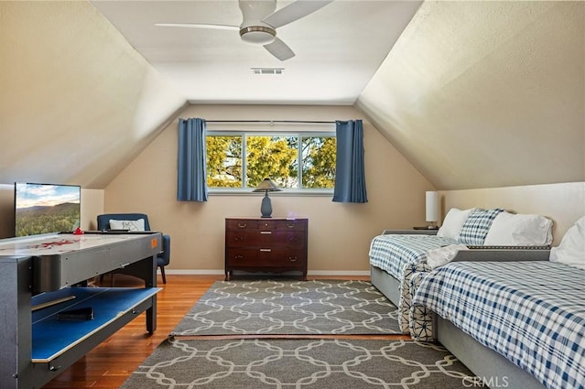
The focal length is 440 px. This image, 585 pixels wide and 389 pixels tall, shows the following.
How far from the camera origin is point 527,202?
3713 mm

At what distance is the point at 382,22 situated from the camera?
3.09m

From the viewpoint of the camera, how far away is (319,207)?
5860mm

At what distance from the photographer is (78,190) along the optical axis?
14.0 ft

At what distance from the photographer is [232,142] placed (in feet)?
19.8

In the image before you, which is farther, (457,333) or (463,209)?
(463,209)

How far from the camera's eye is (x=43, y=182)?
4197 millimetres

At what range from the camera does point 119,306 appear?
9.11ft

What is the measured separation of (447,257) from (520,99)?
1.14 meters

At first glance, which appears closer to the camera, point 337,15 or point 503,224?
point 337,15

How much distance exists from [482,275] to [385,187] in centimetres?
356

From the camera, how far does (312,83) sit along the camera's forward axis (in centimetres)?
472

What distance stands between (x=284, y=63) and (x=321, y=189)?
2.30m

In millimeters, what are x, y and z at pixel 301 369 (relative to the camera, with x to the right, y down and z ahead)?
(54, 1025, 2554)

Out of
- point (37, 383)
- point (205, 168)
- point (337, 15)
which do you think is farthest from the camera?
point (205, 168)

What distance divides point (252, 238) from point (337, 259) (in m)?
1.24

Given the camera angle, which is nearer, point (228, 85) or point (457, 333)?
point (457, 333)

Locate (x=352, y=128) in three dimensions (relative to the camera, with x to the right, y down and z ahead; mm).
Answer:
(783, -867, 5732)

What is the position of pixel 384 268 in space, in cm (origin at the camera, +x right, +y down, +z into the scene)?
(90, 73, 427)

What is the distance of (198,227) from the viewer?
582cm

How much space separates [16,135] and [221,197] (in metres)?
2.89

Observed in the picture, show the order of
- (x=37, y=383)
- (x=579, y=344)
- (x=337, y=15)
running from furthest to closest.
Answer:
(x=337, y=15) → (x=37, y=383) → (x=579, y=344)

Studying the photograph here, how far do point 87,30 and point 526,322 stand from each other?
307 cm
